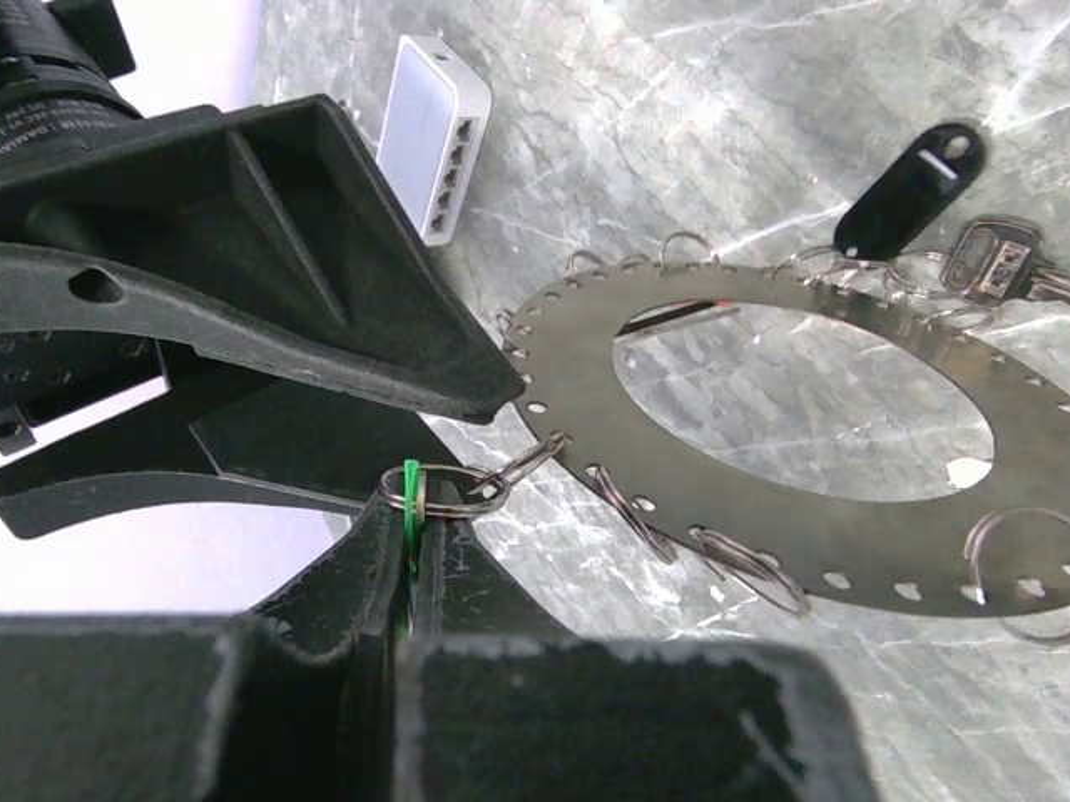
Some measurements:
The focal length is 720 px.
### If a robot wrongly reported which side of the black key near (910, 186) the green key near (412, 488) is on, what did it report, left or right?
right

### Mirror the photo across its vertical centre line. From the green key near (412, 488), which way is the black key near (910, 186) now, right or left?
left

### In a nearest-first ordering of the green key near (412, 488) and the black key near (910, 186) by distance from the camera, would placing the black key near (910, 186) second be wrong or correct?
correct

### To get the black key near (910, 186) sharp after focusing on the green key near (412, 488), would the focus have to move closer in?
no

